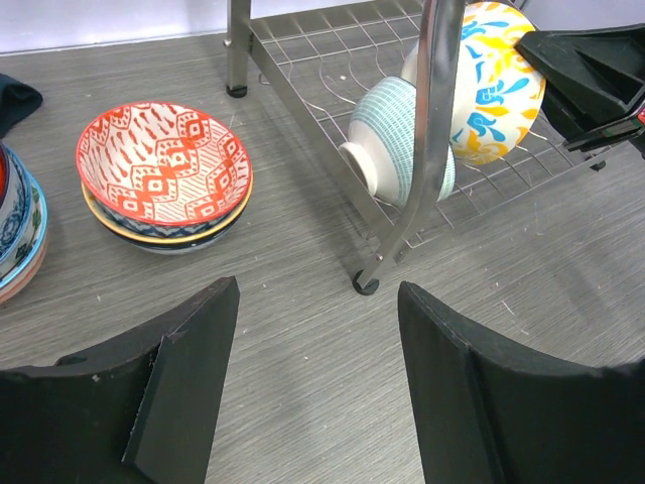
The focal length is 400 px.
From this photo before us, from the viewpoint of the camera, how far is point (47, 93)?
385 millimetres

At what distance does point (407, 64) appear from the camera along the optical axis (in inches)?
12.20

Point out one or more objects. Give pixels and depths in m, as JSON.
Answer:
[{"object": "blue-striped bowl", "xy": [398, 136], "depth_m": 0.286}, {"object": "red-patterned bowl", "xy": [161, 166], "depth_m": 0.326}]

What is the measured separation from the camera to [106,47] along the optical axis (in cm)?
43.0

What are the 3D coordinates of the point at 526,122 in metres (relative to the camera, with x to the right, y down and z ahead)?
(0.143, -0.085, 0.275)

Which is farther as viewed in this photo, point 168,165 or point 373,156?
point 168,165

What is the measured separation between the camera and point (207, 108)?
41.9cm

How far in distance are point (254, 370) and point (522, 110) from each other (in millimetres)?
272

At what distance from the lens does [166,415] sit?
0.270 feet

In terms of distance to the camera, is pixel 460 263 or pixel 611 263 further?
pixel 611 263

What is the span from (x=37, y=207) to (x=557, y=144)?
1.866ft

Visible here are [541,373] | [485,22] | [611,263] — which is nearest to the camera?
[541,373]

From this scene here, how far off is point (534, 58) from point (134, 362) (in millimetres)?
291

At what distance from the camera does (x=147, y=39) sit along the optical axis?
46.1 centimetres

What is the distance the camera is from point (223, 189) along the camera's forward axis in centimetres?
32.3

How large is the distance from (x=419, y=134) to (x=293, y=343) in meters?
0.193

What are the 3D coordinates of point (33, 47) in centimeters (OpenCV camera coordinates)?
(-30.9, -21.0, 41.8)

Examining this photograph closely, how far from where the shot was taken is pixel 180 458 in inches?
3.59
